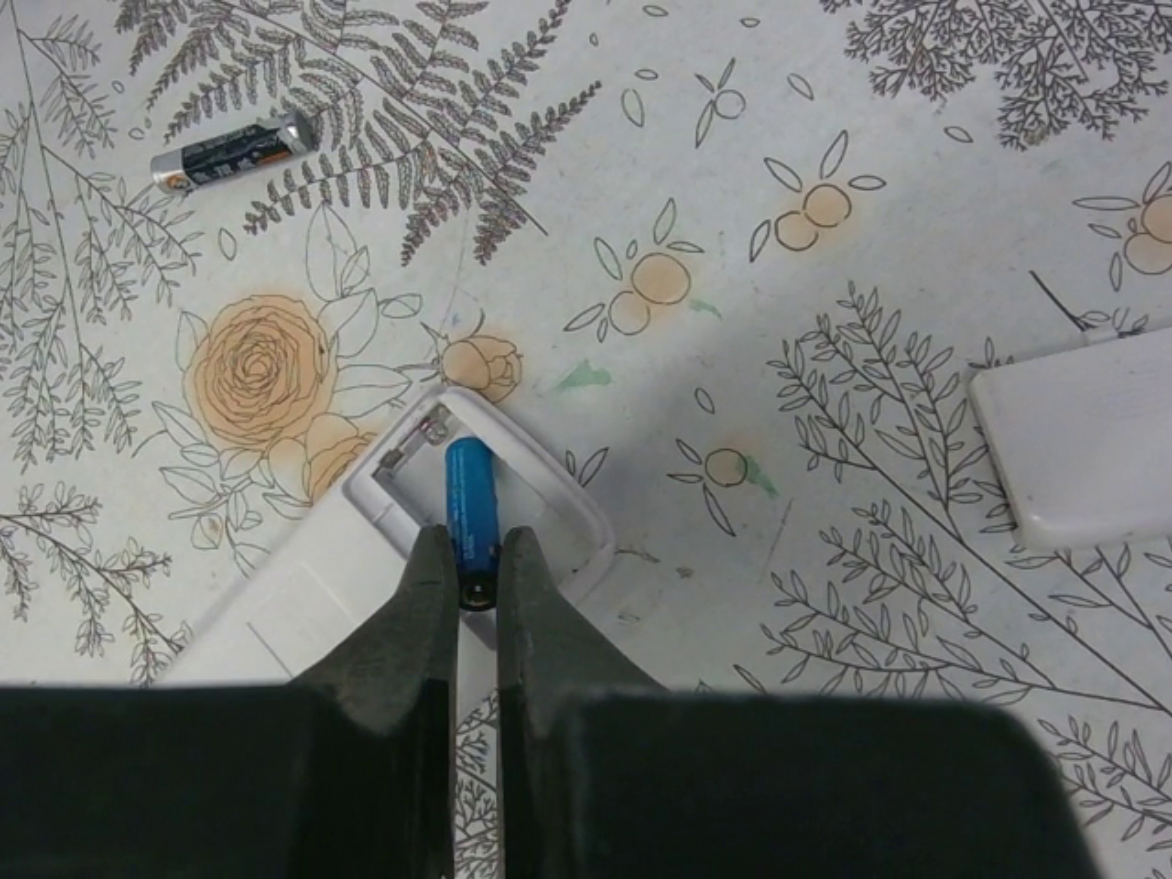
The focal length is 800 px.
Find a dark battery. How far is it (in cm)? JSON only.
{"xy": [268, 141], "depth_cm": 19.6}
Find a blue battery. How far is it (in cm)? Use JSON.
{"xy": [467, 458], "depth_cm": 16.1}
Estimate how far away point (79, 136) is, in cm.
22.1
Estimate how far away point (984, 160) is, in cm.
15.7
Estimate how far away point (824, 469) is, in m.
0.16
